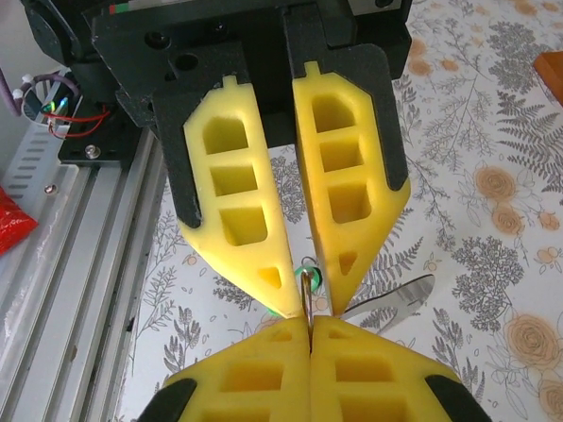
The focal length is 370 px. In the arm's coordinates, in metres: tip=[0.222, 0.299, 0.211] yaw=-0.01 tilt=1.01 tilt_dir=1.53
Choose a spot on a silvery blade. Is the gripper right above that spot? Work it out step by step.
Silvery blade: at (406, 299)
Going straight down, the gripper lands at: (293, 398)
Offset right in the picture ~ 0.090 m
Offset up in the picture ~ 0.069 m
Picture right, in the arm's axes = (cos(yaw), sin(yaw)) = (cos(-0.01), sin(-0.01)) = (1.000, -0.010)
Picture up, in the arm's axes = (-sin(yaw), cos(yaw)) = (0.010, 1.000)
Move = offset right * picture right + offset up * picture up = 0.090 * (1.000, -0.010) + 0.069 * (0.010, 1.000) = (0.091, 0.068) m
New position = tip + move = (0.222, 0.299) + (0.091, 0.068) = (0.313, 0.367) m
Length of the move = sqrt(0.091**2 + 0.068**2) = 0.114 m
Lined up (within 0.02 m)? 0.114 >= 0.02, so no
